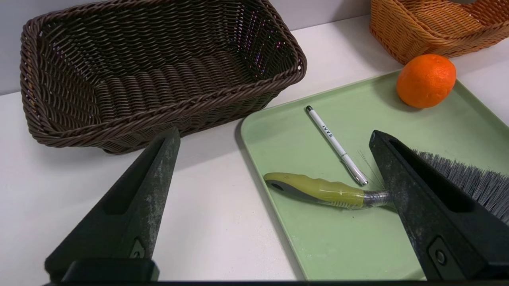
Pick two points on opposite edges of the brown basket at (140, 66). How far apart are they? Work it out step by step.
True size ≈ 30.0 cm
Opposite edges: (21, 93), (298, 45)
Apparent size = √((298 - 21)² + (93 - 45)²) = 281 px
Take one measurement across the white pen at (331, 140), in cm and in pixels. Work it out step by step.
True size ≈ 13.7 cm
Opposite edges: (306, 107), (365, 184)
Apparent size = √((365 - 306)² + (184 - 107)²) = 97 px
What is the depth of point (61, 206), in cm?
29.9
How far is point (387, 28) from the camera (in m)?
0.447
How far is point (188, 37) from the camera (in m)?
0.393
